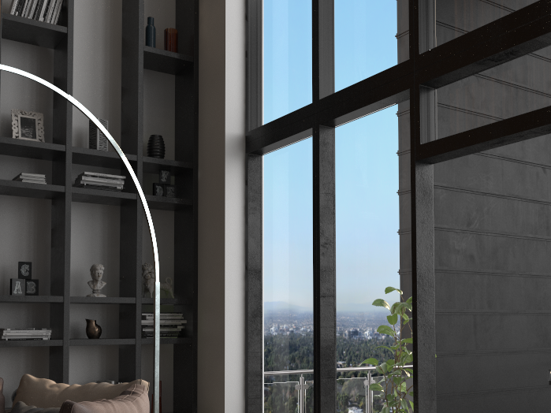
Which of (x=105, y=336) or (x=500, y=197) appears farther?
(x=500, y=197)

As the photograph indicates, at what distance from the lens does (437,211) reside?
6.89 metres

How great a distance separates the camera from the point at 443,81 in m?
3.55

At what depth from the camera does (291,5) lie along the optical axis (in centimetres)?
490

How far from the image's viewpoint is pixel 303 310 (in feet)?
14.6

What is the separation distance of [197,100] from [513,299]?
414 cm

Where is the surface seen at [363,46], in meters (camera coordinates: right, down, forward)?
(0.52, -0.93, 4.19)

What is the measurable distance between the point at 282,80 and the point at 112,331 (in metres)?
2.20

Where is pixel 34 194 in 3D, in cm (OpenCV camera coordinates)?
(-165, -8, 480)

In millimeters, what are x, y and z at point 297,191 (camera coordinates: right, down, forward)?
(147, -92, 4626)

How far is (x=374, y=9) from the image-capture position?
414 centimetres

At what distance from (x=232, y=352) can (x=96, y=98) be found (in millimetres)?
2160

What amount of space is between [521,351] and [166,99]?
459cm

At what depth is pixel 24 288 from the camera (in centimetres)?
463

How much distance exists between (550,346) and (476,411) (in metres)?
1.40

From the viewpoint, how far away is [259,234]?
16.3 ft

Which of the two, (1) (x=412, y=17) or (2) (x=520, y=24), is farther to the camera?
(1) (x=412, y=17)

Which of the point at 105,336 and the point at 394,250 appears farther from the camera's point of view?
the point at 105,336

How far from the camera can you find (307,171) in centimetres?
456

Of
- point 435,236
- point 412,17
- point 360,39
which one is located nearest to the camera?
point 412,17

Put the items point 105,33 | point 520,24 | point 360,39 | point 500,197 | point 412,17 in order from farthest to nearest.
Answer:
point 500,197, point 105,33, point 360,39, point 412,17, point 520,24

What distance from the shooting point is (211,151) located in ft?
16.9

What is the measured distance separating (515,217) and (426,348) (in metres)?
4.54
